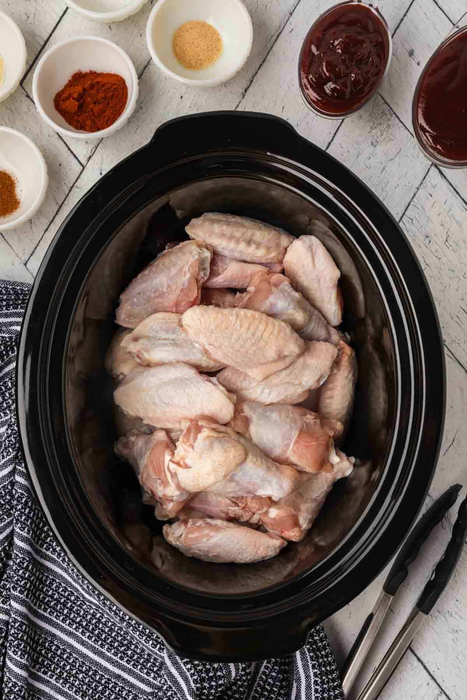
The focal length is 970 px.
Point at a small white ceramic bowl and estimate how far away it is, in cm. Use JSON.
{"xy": [81, 62], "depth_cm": 75.9}
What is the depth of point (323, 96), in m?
0.722
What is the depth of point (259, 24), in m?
0.755
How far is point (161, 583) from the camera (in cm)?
63.1
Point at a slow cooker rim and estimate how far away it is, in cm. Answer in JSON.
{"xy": [101, 182], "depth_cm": 62.7}
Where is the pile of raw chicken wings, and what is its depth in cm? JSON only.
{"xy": [234, 386], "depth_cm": 66.7}
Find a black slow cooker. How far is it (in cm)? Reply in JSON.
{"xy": [84, 385], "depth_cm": 65.6}
